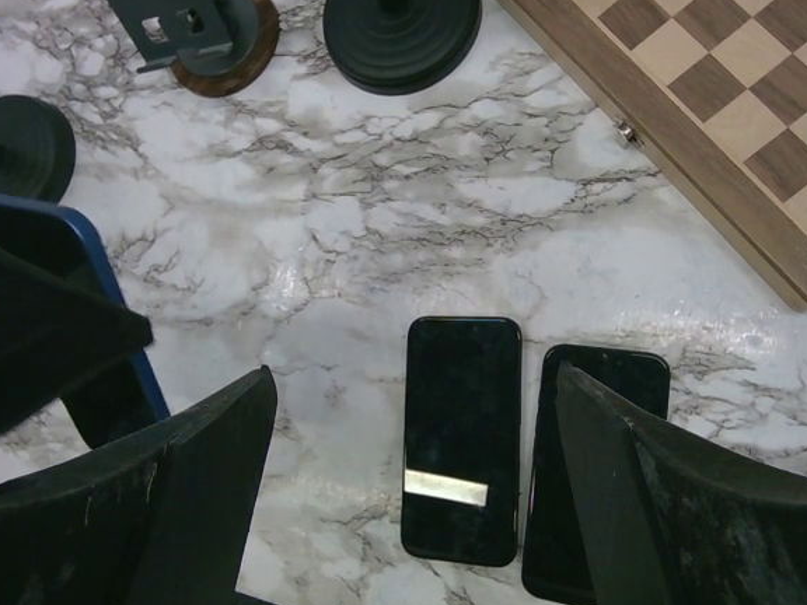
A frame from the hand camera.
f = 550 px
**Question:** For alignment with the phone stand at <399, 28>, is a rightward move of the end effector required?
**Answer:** No.

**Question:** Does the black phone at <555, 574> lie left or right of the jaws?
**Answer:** Right.

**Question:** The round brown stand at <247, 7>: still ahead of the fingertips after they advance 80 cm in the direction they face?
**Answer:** No.

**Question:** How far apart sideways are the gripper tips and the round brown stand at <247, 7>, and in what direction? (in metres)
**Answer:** Left: 0.132 m.

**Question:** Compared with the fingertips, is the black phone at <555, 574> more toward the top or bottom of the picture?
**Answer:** Bottom.

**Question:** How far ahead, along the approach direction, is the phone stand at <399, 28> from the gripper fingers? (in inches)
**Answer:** About 11.8 in.

